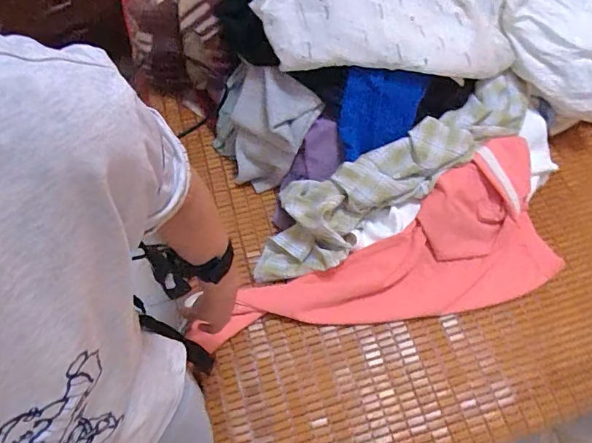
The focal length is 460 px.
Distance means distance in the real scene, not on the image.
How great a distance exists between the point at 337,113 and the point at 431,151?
19.6 centimetres

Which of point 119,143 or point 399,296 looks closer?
point 119,143

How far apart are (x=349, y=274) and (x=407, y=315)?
133 millimetres

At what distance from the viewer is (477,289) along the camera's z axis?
0.883m

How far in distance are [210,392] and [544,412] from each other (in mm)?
586

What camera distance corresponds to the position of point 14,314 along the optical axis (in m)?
0.205

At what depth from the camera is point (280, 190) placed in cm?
97.2

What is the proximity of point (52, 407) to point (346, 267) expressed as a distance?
0.683 m

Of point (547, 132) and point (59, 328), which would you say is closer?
point (59, 328)

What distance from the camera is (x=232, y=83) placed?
97.8cm

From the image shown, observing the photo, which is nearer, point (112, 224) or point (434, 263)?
point (112, 224)

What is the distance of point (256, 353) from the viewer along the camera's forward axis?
85.7cm

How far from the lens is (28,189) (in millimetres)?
190

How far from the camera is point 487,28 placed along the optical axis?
904 millimetres

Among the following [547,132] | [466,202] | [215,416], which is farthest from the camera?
[547,132]

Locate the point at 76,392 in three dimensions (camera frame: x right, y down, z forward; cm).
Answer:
(-12.7, 9.8, 26.4)

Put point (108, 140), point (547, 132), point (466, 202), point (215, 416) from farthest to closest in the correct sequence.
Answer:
point (547, 132)
point (466, 202)
point (215, 416)
point (108, 140)

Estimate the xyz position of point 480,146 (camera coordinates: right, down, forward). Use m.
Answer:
(0.362, -0.147, 0.903)

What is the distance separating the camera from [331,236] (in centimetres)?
85.8

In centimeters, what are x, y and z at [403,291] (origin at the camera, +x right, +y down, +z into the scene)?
(20.5, 13.3, 87.7)

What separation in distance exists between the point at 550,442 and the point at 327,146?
99.5cm

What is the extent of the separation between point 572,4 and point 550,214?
42.3 centimetres

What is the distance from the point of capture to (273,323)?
0.874 m
